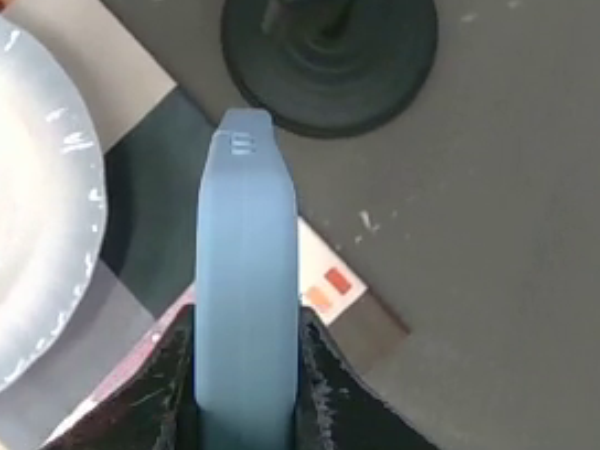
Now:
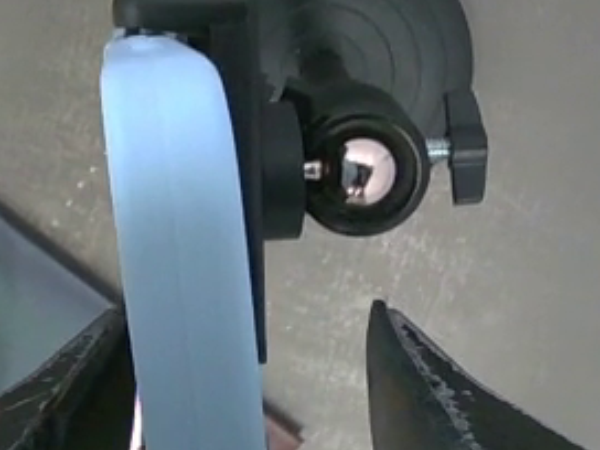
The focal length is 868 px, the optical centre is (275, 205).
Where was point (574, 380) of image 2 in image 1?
out of view
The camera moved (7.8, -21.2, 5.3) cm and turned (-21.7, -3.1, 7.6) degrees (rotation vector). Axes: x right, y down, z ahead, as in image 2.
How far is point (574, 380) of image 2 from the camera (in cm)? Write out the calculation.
Same point in image 1: out of view, so can't triangulate
Depth ~ 36.9 cm
